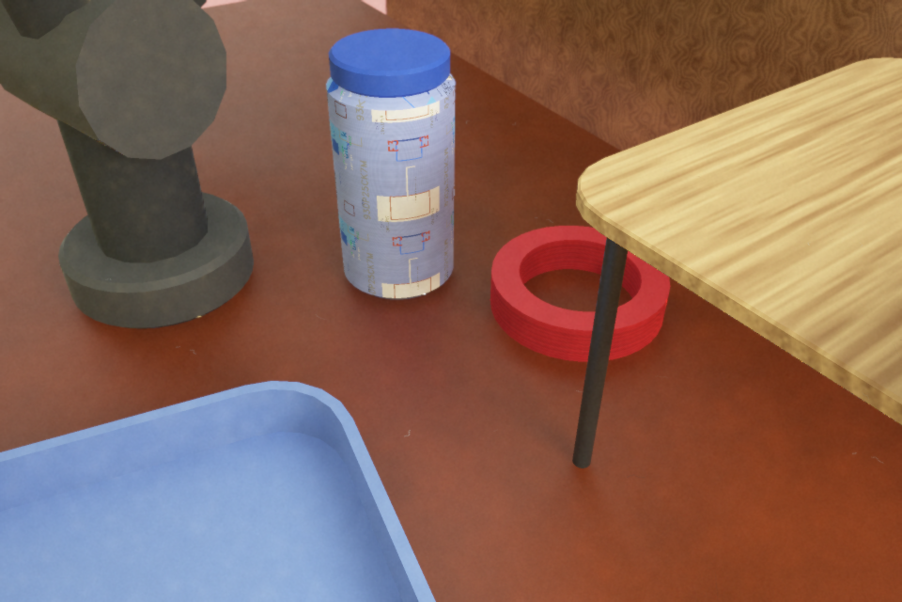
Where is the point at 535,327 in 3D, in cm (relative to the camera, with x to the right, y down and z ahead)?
(4.9, 1.6, 45.9)

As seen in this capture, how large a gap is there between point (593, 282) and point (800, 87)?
0.187 m

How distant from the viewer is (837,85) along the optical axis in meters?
0.379

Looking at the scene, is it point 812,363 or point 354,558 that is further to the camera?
point 354,558

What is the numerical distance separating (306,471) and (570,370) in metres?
0.162

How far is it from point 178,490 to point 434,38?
28.1 cm

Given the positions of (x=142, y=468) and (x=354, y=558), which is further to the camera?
(x=142, y=468)

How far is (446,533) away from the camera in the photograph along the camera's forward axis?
1.208ft

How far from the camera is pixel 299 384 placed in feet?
1.304

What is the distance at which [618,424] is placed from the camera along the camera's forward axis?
1.388ft

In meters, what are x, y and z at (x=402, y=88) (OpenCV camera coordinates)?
(-0.026, -0.113, 0.417)

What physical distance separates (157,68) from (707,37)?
455 millimetres

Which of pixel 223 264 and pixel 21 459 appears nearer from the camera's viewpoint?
pixel 21 459

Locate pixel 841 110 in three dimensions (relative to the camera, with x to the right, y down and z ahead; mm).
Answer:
(177, -86, 356)

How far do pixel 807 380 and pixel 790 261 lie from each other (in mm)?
217

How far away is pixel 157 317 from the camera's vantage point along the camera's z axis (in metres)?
0.475

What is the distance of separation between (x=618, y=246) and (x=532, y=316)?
146 mm

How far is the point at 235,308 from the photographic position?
1.637 feet

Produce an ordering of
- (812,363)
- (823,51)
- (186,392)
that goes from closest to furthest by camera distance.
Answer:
(812,363) → (186,392) → (823,51)

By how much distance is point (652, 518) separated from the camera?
0.376 m

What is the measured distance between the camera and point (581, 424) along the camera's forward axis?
1.254 feet

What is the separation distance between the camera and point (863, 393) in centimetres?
22.1

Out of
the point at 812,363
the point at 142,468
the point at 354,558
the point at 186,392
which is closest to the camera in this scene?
the point at 812,363
